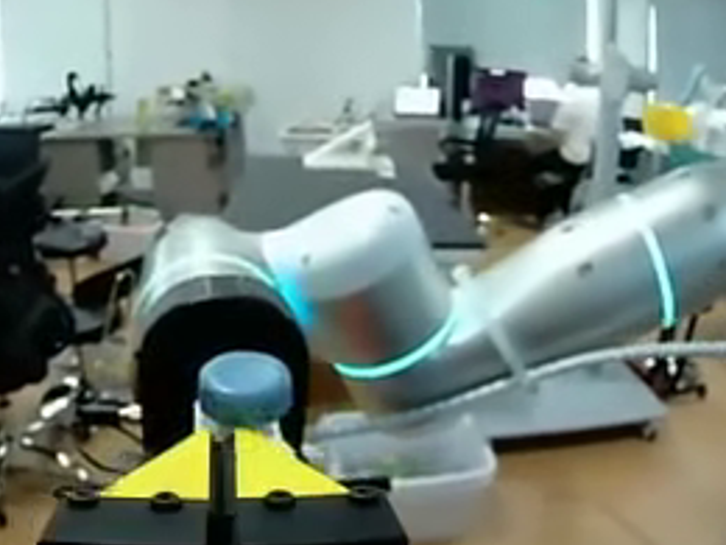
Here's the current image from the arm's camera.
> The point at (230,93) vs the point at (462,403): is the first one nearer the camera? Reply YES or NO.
NO.
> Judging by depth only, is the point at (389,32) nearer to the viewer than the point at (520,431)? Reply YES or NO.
NO.
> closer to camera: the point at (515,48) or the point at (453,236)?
point at (453,236)
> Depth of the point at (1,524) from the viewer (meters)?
1.30
